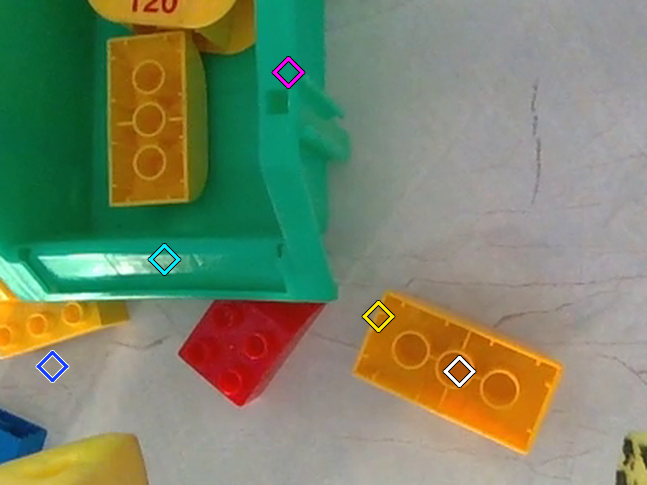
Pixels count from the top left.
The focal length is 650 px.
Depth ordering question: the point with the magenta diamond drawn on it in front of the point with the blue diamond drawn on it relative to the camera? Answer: yes
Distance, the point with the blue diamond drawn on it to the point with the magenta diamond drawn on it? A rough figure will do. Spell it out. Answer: eighteen centimetres
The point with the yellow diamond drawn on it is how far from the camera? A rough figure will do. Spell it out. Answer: twenty-two centimetres
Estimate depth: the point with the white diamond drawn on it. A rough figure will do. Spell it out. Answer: twenty-two centimetres
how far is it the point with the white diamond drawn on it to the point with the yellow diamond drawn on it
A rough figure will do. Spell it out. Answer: three centimetres
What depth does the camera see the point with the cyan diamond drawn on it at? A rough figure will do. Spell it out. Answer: twenty-two centimetres
